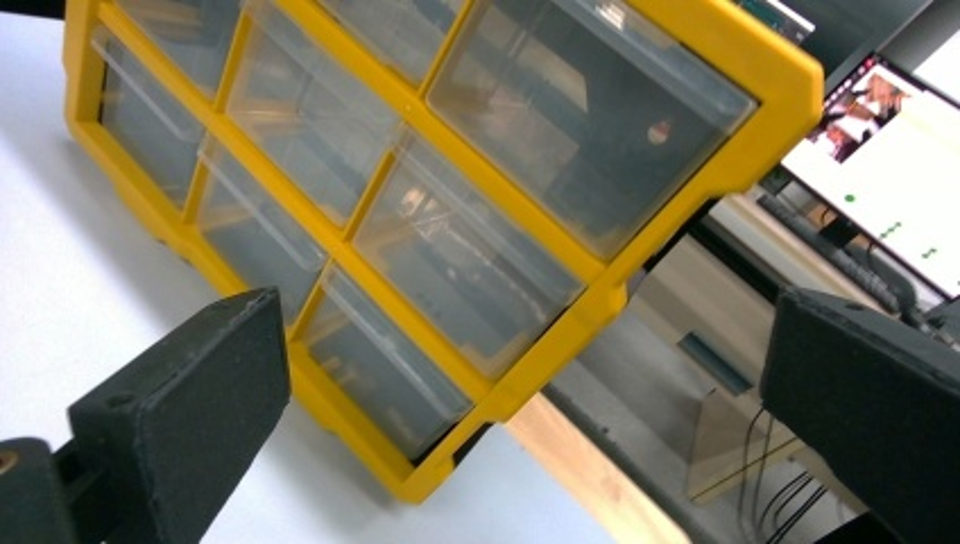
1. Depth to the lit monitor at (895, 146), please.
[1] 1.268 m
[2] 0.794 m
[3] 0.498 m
1
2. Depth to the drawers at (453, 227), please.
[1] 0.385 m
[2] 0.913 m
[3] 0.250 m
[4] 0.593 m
3
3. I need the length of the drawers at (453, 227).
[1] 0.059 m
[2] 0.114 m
2
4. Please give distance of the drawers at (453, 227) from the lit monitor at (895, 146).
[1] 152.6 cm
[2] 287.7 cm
1
